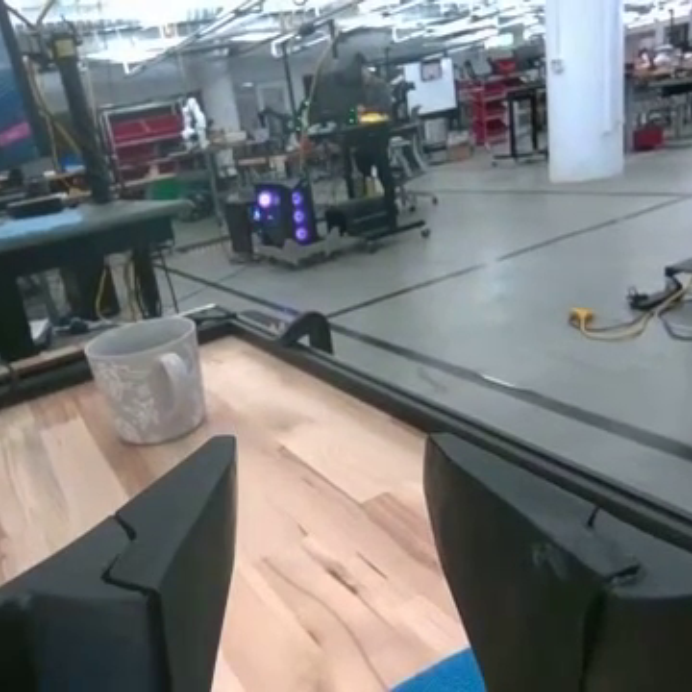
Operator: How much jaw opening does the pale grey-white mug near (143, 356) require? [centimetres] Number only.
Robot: 9.1
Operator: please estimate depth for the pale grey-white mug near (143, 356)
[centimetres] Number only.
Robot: 53.4
